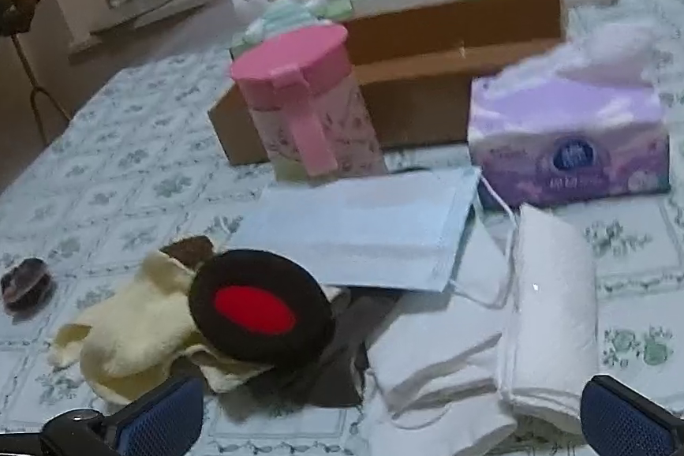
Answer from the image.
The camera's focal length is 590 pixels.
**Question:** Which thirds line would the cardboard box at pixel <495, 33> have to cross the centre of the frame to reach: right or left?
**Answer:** left

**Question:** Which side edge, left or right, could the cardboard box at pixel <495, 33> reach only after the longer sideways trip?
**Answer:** left

